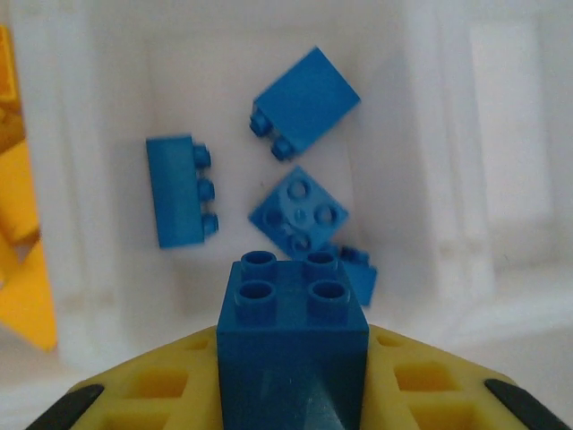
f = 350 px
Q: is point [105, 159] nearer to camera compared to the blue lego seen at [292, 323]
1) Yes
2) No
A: 2
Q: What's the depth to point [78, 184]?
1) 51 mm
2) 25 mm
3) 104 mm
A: 3
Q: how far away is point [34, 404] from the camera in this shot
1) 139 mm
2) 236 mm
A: 1
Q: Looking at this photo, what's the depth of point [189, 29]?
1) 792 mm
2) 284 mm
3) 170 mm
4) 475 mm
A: 3
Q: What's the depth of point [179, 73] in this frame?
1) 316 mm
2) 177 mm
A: 2
